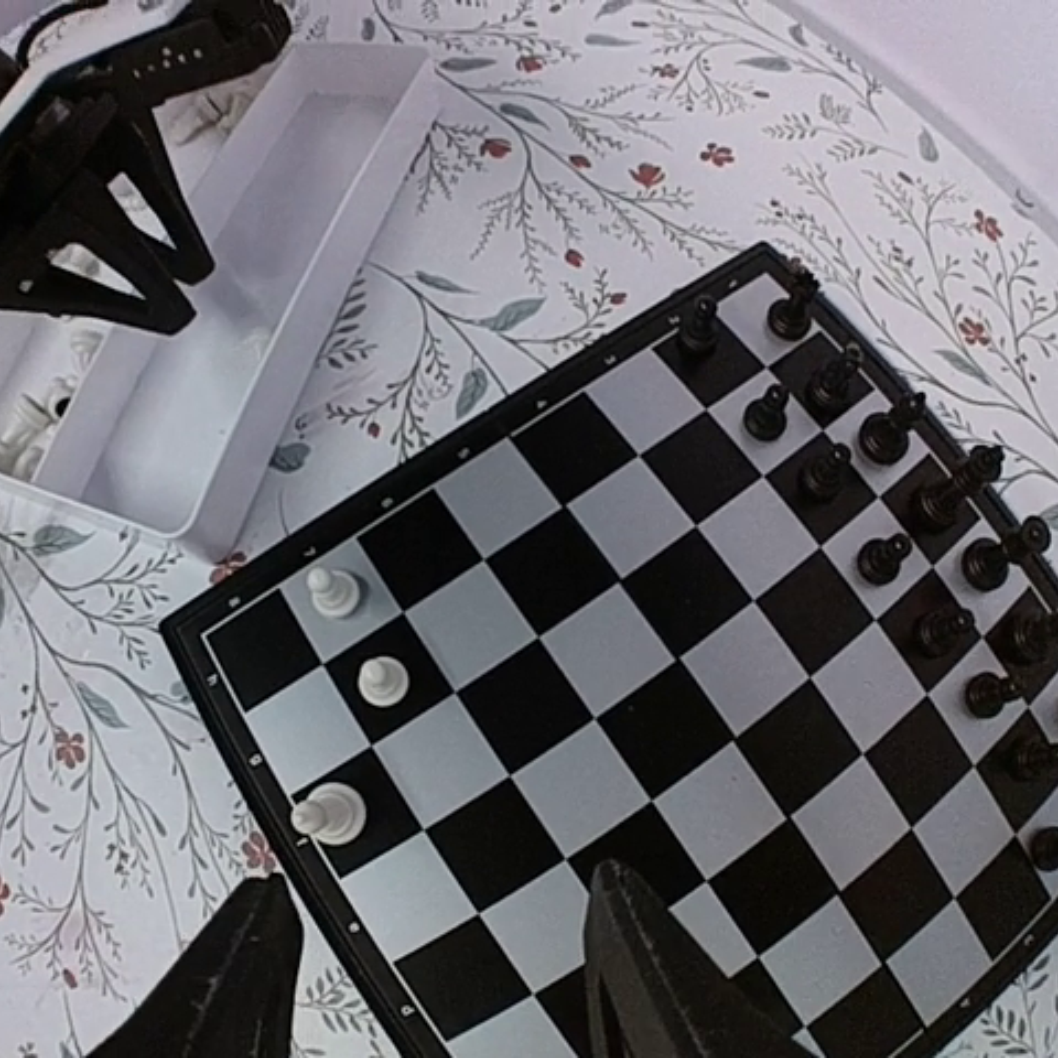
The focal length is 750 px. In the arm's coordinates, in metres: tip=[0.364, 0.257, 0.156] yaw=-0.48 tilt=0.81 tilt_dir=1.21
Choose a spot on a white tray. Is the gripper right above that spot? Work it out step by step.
White tray: pixel (170, 430)
Spot straight below the gripper: (491, 847)
Gap right in the picture ≈ -0.126 m
Gap up in the picture ≈ 0.162 m
Picture right, in the arm's axes = (cos(yaw), sin(yaw)) = (cos(-0.48), sin(-0.48)) = (0.887, -0.462)
Picture up, in the arm's axes = (-sin(yaw), cos(yaw)) = (0.462, 0.887)
Move = gap right · picture right + gap up · picture up = -0.126 · (0.887, -0.462) + 0.162 · (0.462, 0.887) = (-0.037, 0.202) m
New position = tip + move = (0.364, 0.257) + (-0.037, 0.202) = (0.327, 0.459) m
Length of the move = √((-0.037)² + 0.202²) = 0.205 m
Lined up (within 0.02 m)? 0.205 ≥ 0.02, so no
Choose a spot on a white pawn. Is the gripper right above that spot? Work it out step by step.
White pawn: pixel (327, 816)
Spot straight below the gripper: (491, 847)
Gap right in the picture ≈ -0.047 m
Gap up in the picture ≈ 0.010 m
Picture right, in the arm's axes = (cos(yaw), sin(yaw)) = (cos(-0.48), sin(-0.48)) = (0.887, -0.462)
Picture up, in the arm's axes = (-sin(yaw), cos(yaw)) = (0.462, 0.887)
Move = gap right · picture right + gap up · picture up = -0.047 · (0.887, -0.462) + 0.010 · (0.462, 0.887) = (-0.037, 0.031) m
New position = tip + move = (0.364, 0.257) + (-0.037, 0.031) = (0.327, 0.288) m
Length of the move = √((-0.037)² + 0.031²) = 0.048 m
Lined up (within 0.02 m)? 0.048 ≥ 0.02, so no
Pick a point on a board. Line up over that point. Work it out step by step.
Board: pixel (666, 682)
Spot straight below the gripper: (491, 847)
Gap right in the picture ≈ 0.057 m
Gap up in the picture ≈ 0.048 m
Picture right, in the arm's axes = (cos(yaw), sin(yaw)) = (cos(-0.48), sin(-0.48)) = (0.887, -0.462)
Picture up, in the arm's axes = (-sin(yaw), cos(yaw)) = (0.462, 0.887)
Move = gap right · picture right + gap up · picture up = 0.057 · (0.887, -0.462) + 0.048 · (0.462, 0.887) = (0.073, 0.016) m
New position = tip + move = (0.364, 0.257) + (0.073, 0.016) = (0.437, 0.273) m
Length of the move = √(0.073² + 0.016²) = 0.075 m
Lined up to begin with (within 0.02 m)? 0.075 ≥ 0.02, so no
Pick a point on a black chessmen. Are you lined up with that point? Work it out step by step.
Black chessmen: pixel (988, 560)
Spot straight below the gripper: (491, 847)
Gap right in the picture ≈ 0.178 m
Gap up in the picture ≈ 0.074 m
Picture right, in the arm's axes = (cos(yaw), sin(yaw)) = (cos(-0.48), sin(-0.48)) = (0.887, -0.462)
Picture up, in the arm's axes = (-sin(yaw), cos(yaw)) = (0.462, 0.887)
Move = gap right · picture right + gap up · picture up = 0.178 · (0.887, -0.462) + 0.074 · (0.462, 0.887) = (0.192, -0.017) m
New position = tip + move = (0.364, 0.257) + (0.192, -0.017) = (0.556, 0.240) m
Length of the move = √(0.192² + (-0.017)²) = 0.193 m
Lined up (within 0.02 m)? 0.193 ≥ 0.02, so no
